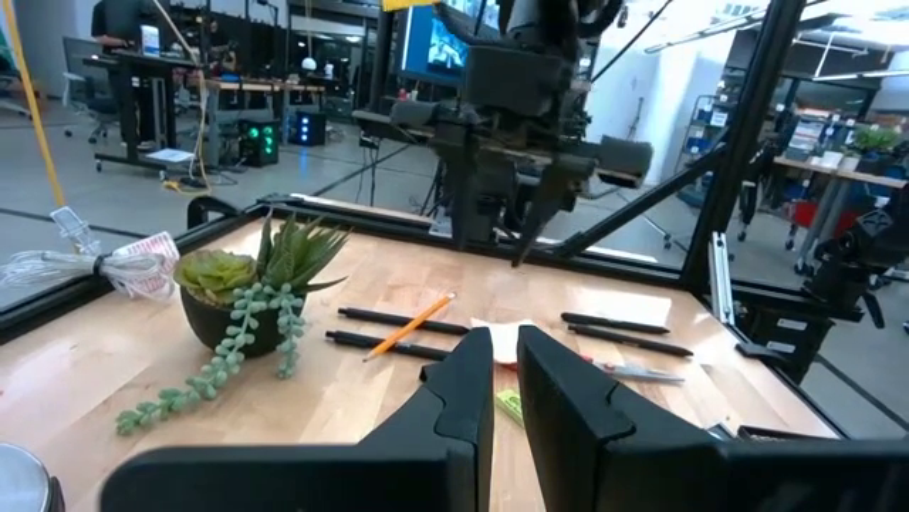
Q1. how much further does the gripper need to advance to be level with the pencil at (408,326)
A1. Approximately 32.1 cm.

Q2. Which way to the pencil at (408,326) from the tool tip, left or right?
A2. Left, no doubt.

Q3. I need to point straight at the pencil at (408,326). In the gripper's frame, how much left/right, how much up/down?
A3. Move the gripper 6.2 cm to the left and 16.7 cm down.

